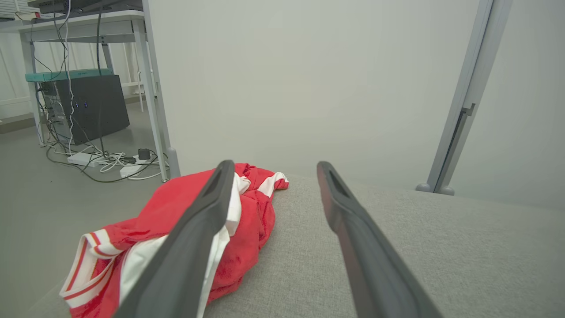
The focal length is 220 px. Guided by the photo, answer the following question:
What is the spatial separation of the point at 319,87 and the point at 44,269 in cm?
107.1

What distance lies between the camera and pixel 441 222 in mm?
328

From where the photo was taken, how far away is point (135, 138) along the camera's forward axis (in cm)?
165.2

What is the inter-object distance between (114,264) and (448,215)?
0.469 meters

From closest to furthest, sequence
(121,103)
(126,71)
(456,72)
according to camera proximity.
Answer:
(456,72), (121,103), (126,71)

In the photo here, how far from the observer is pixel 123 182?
1111 mm

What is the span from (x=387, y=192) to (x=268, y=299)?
30.9 centimetres

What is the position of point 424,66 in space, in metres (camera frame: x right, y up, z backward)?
(0.388, 0.238, -0.579)

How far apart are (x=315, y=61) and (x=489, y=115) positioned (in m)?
0.507

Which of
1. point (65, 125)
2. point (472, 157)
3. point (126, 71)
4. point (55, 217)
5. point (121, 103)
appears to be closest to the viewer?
point (472, 157)

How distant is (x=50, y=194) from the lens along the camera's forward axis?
1.007 meters

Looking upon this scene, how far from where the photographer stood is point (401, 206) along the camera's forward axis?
0.370m

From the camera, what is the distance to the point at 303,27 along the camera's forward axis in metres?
0.621

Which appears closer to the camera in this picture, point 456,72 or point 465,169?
point 456,72

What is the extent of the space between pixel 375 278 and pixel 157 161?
1.441m

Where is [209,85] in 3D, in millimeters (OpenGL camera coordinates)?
(-256, 242, -762)

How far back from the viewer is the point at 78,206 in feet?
3.087

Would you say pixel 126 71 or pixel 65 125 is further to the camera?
pixel 126 71

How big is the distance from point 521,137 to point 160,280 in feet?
2.866

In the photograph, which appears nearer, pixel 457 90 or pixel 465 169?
pixel 457 90

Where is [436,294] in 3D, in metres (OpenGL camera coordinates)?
(0.161, -0.147, -0.218)

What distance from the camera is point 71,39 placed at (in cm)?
110.3

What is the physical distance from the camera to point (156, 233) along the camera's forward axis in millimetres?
187
